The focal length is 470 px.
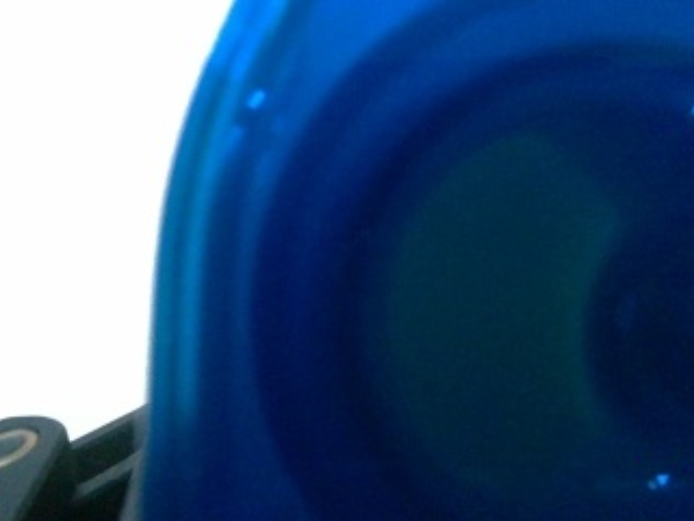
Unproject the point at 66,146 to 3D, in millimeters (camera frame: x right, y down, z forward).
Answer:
(-145, -59, 247)

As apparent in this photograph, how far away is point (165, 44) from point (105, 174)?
76 mm

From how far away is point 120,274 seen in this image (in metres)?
0.24

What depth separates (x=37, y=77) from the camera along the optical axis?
25.3cm

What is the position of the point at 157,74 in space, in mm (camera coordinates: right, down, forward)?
(-100, -97, 249)

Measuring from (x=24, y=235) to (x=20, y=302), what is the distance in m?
0.03

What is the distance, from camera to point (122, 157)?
24.4 centimetres

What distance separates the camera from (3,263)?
24.1cm

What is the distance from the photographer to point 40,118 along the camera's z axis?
250 mm

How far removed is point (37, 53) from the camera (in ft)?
0.84

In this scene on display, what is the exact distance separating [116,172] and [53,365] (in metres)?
0.10

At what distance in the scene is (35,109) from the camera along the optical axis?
0.822ft

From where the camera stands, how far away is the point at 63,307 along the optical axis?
236 millimetres

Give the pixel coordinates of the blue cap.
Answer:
[486,283]

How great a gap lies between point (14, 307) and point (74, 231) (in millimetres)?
47
